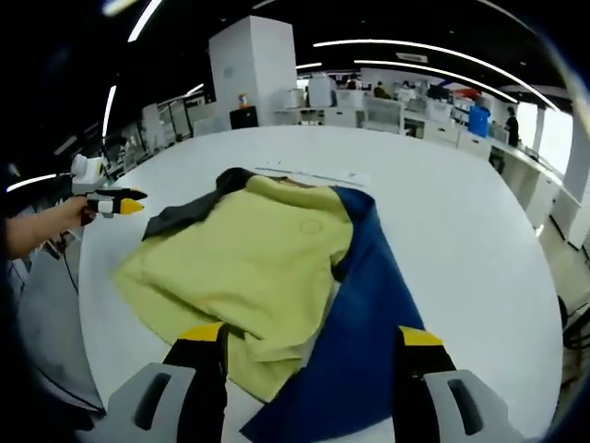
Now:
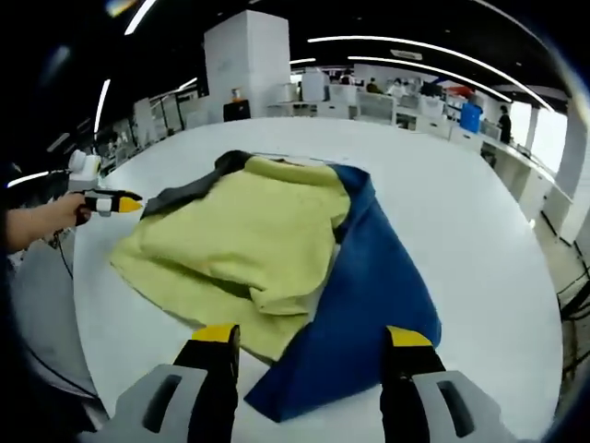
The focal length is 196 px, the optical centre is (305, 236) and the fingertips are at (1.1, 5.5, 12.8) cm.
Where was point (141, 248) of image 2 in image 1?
[142, 274]
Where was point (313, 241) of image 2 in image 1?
[311, 282]
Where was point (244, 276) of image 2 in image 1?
[241, 319]
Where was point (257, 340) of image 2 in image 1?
[252, 381]
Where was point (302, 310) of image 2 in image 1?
[296, 355]
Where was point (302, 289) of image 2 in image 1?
[297, 338]
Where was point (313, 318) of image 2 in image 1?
[307, 362]
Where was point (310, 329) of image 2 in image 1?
[304, 371]
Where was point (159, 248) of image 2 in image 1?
[159, 276]
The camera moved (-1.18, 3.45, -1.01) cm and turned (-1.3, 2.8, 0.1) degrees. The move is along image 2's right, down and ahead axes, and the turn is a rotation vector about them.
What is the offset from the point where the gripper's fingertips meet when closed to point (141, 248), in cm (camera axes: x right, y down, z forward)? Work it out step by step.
In image 1: (142, 274)
Lens distortion: too large to triangulate
Depth ≈ 21.0 cm
Right of the camera ≈ -23.8 cm
Down from the camera ≈ 1.7 cm
Offset = (right, down, depth) - fingertips = (-23.8, 1.7, 21.0) - (1.1, 5.5, 12.8) = (-24.9, -3.8, 8.2) cm
Between the fingers? no
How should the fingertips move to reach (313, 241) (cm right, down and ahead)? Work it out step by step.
In image 1: (311, 282)
Lens distortion: small
Without the rotation = (311, 282) rotated by (1.3, -2.8, -0.1) degrees = (301, 277)
Shift in y = 277 - 241 = 36 px
Pixels from centre = 277 - 236 = 41 px
Depth = (focal length · move down - pixels from centre · move ahead) / shift = (196 · 3.45 - 41 · (-1.01)) / 36 = (676.2 - (-41.41)) / 36 = 717.61 / 36 = 19.9 cm
Right of the camera = (x - centre x) · depth / focal length = (313 - 305) · 19.9 / 196 = 0.8 cm
Down from the camera = (y - centre y) · depth / focal length = (241 - 236) · 19.9 / 196 = 0.5 cm
Offset = (right, down, depth) - fingertips = (0.8, 0.5, 19.9) - (1.1, 5.5, 12.8) = (-0.3, -5.0, 7.1) cm
Between the fingers? no
